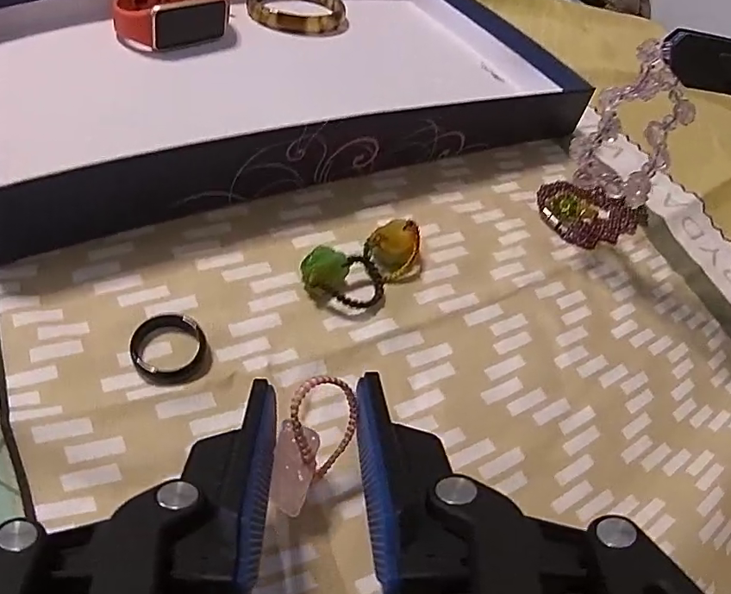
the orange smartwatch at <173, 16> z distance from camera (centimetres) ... 22.5
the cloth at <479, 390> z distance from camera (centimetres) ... 16.5
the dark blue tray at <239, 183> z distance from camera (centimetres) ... 17.9
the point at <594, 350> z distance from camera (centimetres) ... 18.6
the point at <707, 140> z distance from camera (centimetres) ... 34.2
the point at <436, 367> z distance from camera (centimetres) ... 16.6
